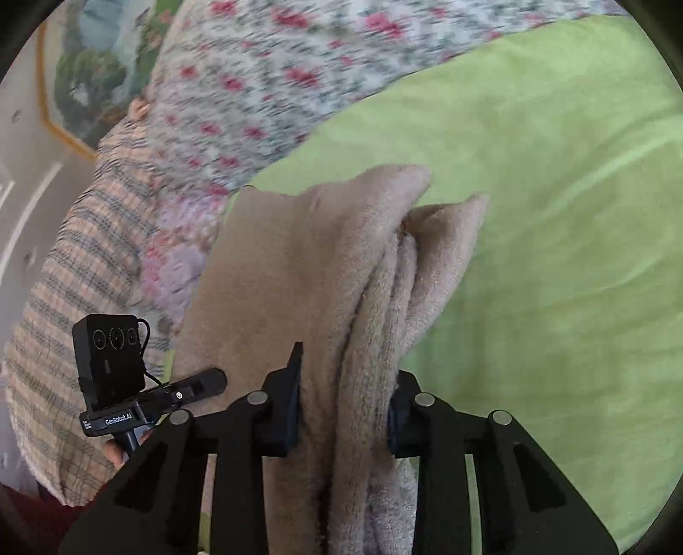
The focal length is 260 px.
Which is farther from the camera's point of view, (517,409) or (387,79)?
(387,79)

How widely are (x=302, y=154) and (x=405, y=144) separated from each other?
209mm

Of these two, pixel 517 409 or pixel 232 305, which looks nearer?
pixel 517 409

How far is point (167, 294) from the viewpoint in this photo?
1.929 feet

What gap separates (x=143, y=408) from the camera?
5.06 inches

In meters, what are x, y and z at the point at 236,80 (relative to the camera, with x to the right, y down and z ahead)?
(-0.164, -0.325, 0.307)

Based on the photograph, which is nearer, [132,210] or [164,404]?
[164,404]

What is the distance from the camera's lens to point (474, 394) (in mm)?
132

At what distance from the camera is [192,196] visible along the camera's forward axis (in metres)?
0.633

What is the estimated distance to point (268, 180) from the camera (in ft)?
1.546

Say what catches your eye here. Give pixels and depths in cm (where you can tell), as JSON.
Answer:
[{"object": "green sheet", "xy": [554, 214], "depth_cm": 13.2}, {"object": "checked cloth", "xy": [72, 273]}, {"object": "beige garment", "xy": [324, 273]}]

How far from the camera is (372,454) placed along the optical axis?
7.0cm

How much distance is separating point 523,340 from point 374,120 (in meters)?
0.301

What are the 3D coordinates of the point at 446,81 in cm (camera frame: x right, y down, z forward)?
(12.2, -22.6, 21.3)

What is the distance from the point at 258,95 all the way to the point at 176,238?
0.450 m

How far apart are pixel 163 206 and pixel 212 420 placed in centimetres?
77.9

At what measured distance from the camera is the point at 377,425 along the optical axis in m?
0.073

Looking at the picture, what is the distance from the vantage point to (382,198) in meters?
0.096
